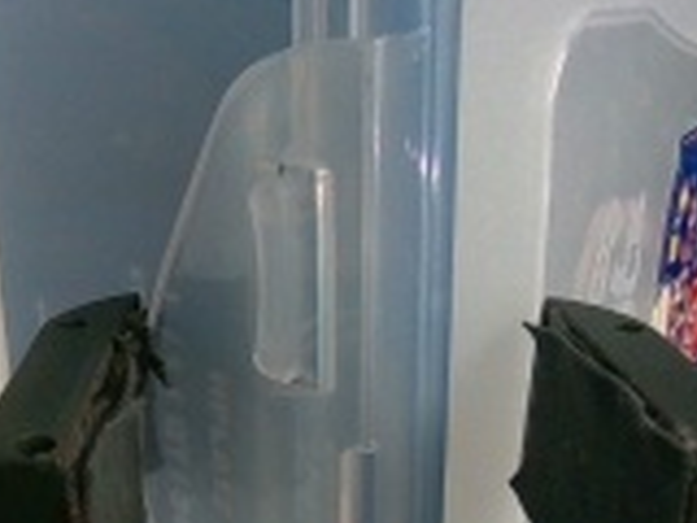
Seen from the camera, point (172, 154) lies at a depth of 0.115 metres.
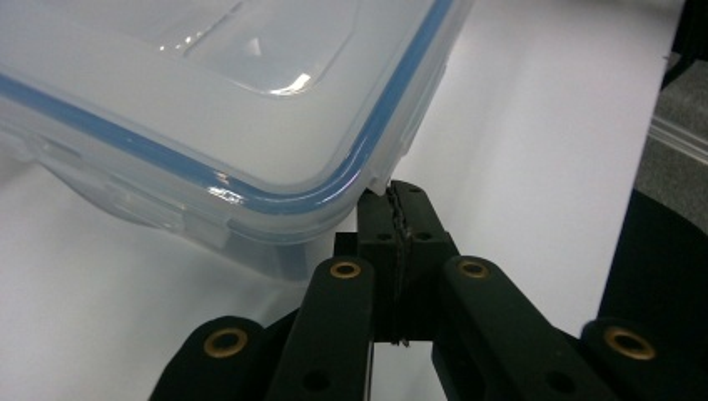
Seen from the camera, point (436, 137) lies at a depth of 0.173 metres.
